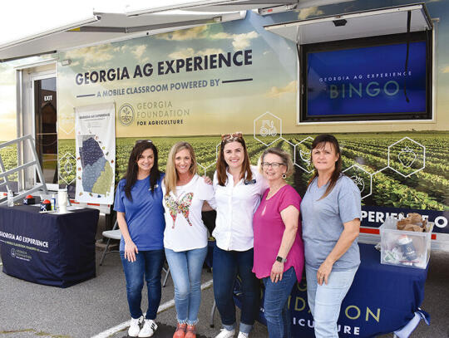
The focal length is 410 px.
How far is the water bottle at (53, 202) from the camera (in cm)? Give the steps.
Opposite edges: (53, 193), (53, 211)
Physical size ≈ 17.5 cm
Size in pixels = 211 - 193 = 18 px
Depth = focal length × physical size / size in pixels = 410 × 17.5 / 18 = 398.6 cm
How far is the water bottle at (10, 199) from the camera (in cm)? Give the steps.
Opposite edges: (10, 189), (10, 206)
Physical size ≈ 17.9 cm
Size in pixels = 206 - 189 = 17 px
Depth = focal length × physical size / size in pixels = 410 × 17.9 / 17 = 431.7 cm
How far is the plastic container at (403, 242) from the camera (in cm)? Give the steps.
Opposite edges: (379, 242), (431, 242)
Physical size ≈ 29.4 cm
Size in pixels = 431 - 379 = 52 px
Depth = focal length × physical size / size in pixels = 410 × 29.4 / 52 = 231.8 cm
